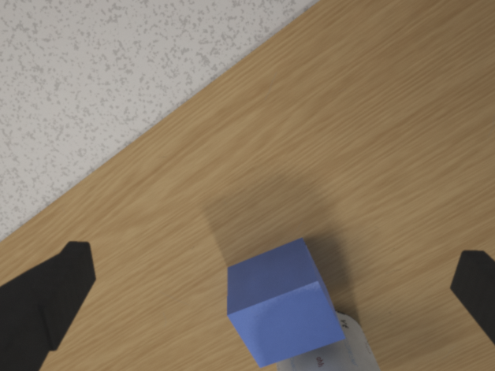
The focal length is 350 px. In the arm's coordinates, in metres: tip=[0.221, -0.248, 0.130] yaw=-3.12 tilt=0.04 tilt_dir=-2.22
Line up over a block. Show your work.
Block: pixel (281, 304)
Where the gripper would land: (247, 128)
Gap right in the image ≈ 0.021 m
Gap up in the image ≈ -0.098 m
Image right, in the arm's axes = (cos(yaw), sin(yaw)) = (cos(-3.12), sin(-3.12)) = (-1.000, -0.022)
Image up, in the arm's axes = (-sin(yaw), cos(yaw)) = (0.022, -1.000)
Move = gap right × image right + gap up × image up = 0.021 × (-1.000, -0.022) + (-0.098) × (0.022, -1.000) = (-0.023, 0.098) m
New position = tip + move = (0.221, -0.248) + (-0.023, 0.098) = (0.198, -0.150) m
Distance to move = √((-0.023)² + 0.098²) = 0.101 m
Lined up before the move (within 0.02 m)? 0.101 ≥ 0.02, so no
